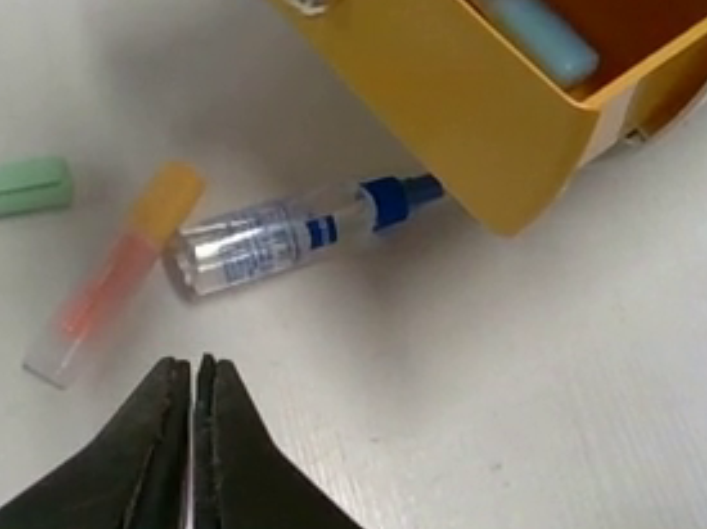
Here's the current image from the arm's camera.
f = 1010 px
1. From the camera, how far is the point at pixel <116, 270>? A rough figure will do. Tell me briefly.
44 cm from the camera.
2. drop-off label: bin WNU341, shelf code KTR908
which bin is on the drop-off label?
The drop-off bin is WNU341.
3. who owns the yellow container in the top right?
Can't tell who owns it from the photo.
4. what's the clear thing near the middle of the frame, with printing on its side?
a small clear bottle with a blue neck
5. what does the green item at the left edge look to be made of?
plastic
